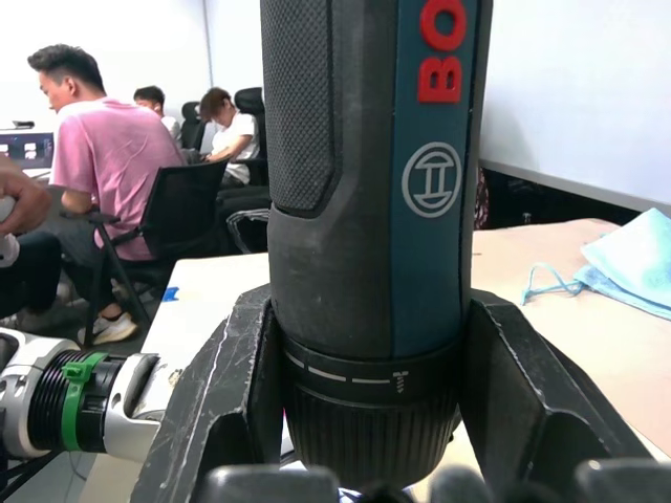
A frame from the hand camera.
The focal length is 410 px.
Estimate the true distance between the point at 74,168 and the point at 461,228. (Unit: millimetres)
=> roughly 1541 mm
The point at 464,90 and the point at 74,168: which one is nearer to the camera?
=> The nearer one is the point at 464,90.
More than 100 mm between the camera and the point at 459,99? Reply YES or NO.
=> NO
